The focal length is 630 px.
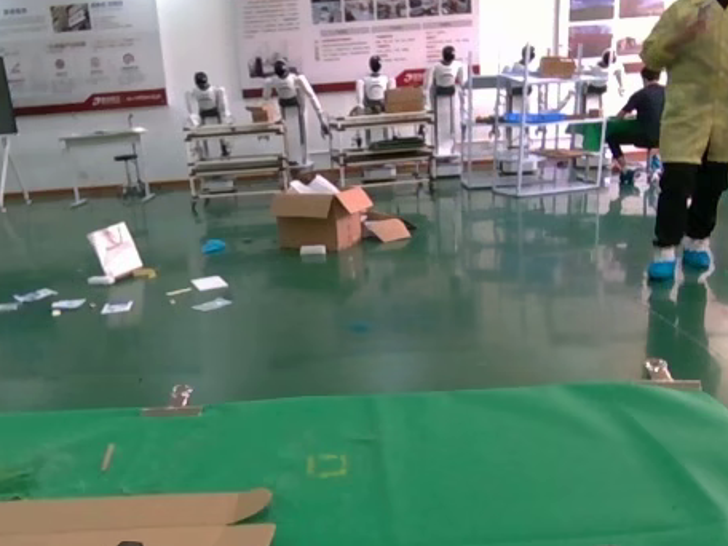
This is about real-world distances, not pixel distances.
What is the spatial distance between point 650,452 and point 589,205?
5.738 meters

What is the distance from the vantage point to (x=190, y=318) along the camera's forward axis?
3.442 meters

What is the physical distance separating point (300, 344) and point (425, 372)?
2.181ft

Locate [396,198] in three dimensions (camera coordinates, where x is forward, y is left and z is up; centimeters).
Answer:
(633.8, -32.2, 74.2)

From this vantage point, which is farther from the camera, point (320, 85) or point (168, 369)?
point (320, 85)

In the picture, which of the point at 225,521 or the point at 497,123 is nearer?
the point at 225,521

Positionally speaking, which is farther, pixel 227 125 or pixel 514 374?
pixel 227 125

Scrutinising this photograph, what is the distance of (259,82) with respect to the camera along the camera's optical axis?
6.856 m

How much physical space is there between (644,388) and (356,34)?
6.710 meters

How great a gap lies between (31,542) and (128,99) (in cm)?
681.8

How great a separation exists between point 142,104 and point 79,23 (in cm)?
99.2

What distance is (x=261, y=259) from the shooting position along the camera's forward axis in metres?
4.535

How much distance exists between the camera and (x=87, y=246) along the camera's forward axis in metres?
4.957

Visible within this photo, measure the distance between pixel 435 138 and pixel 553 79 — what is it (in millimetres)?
1319

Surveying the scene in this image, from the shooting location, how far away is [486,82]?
666.9 cm

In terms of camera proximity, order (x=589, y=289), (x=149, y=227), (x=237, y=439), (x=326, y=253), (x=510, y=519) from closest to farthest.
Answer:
1. (x=510, y=519)
2. (x=237, y=439)
3. (x=589, y=289)
4. (x=326, y=253)
5. (x=149, y=227)

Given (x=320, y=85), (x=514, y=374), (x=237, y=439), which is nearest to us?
(x=237, y=439)

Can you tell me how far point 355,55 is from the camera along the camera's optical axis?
692.9cm

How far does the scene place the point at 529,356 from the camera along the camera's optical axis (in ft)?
9.511

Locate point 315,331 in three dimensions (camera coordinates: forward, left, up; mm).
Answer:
(3235, 254, -302)

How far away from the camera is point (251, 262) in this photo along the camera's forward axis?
4493mm

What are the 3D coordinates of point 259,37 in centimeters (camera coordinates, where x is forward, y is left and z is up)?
(671.8, 112.4, 252.3)

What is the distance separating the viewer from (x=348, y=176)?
6955 millimetres
